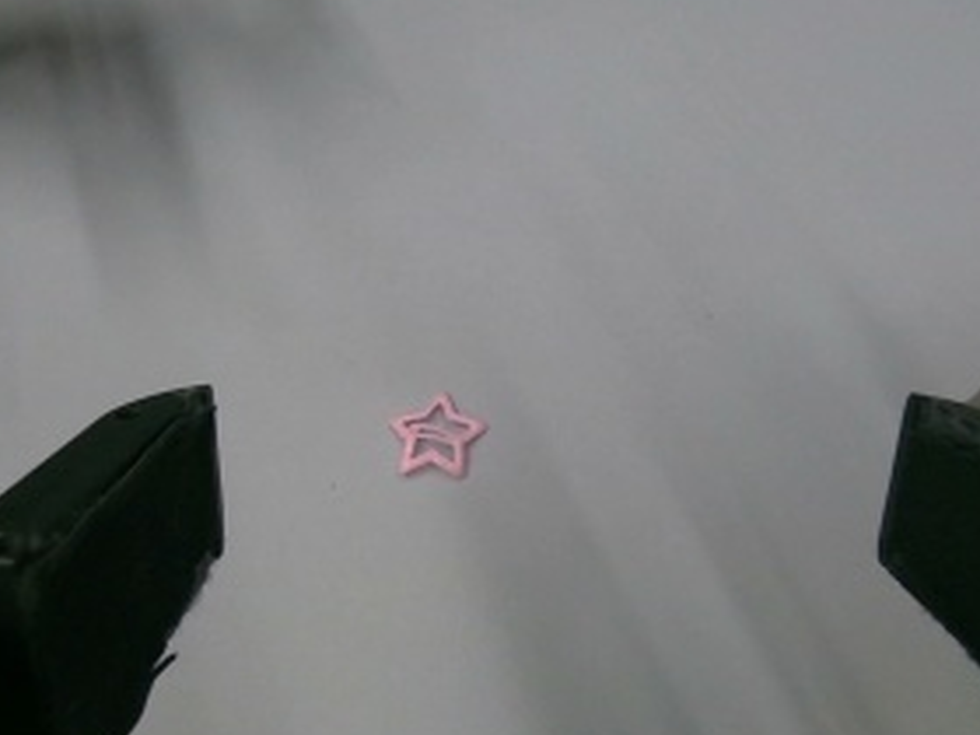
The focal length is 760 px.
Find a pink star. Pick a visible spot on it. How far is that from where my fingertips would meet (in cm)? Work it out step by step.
Where the fingertips would meet: at (535, 408), depth ≈ 11.2 cm
Pink star: at (435, 435), depth ≈ 22.8 cm
Ahead = object depth − fingertip depth = 22.8 − 11.2 = 11.6 cm
Right of the fingertips ≈ -2.1 cm
Down from the fingertips ≈ 1.5 cm
Distance = √(ahead² + right² + down²) = √(11.6² + (-2.1)² + 1.5²) = 11.9 cm
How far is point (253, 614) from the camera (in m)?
0.21
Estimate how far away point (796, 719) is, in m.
0.18
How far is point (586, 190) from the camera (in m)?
0.27
